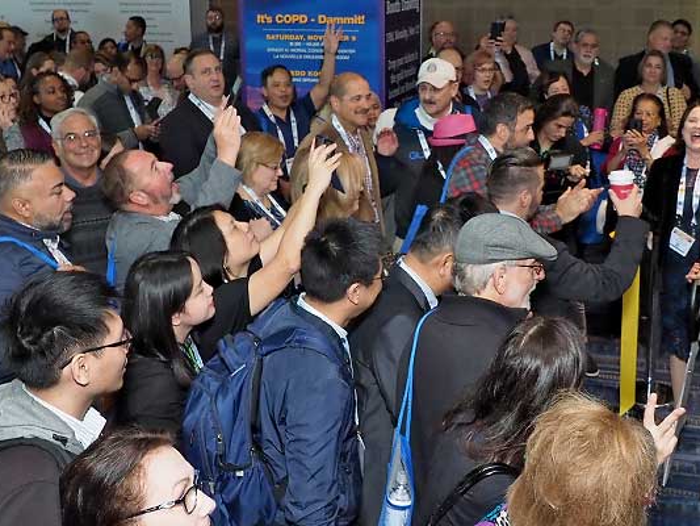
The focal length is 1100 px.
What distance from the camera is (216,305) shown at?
3.43 meters

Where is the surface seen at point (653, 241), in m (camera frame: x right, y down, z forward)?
(1.56, -0.11, 5.63)

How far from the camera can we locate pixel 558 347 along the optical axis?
7.83 feet

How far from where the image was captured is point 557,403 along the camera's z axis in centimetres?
220

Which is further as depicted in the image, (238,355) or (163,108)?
(163,108)

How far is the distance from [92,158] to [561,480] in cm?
353

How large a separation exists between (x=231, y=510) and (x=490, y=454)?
0.87 m

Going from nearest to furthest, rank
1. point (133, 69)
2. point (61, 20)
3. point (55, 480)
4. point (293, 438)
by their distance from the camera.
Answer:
point (55, 480) < point (293, 438) < point (133, 69) < point (61, 20)

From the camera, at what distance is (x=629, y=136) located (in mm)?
6329

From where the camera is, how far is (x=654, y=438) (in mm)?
2255

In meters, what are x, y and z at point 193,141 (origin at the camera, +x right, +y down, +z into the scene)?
(-0.92, -0.72, 6.47)

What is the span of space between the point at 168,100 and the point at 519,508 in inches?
311

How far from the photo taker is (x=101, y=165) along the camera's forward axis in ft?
18.7

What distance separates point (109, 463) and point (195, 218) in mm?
1766

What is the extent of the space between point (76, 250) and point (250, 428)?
2.10 meters

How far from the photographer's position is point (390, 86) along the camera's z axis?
795cm

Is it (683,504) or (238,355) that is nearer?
(238,355)

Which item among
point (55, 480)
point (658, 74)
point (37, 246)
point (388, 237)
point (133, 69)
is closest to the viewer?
point (55, 480)

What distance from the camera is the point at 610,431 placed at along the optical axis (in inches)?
76.8

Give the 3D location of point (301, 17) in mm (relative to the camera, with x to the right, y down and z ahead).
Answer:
(-345, -1740, 7779)

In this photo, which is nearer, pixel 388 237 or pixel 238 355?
pixel 238 355

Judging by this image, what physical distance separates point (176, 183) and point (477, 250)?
2182mm

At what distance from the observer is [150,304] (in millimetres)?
3054
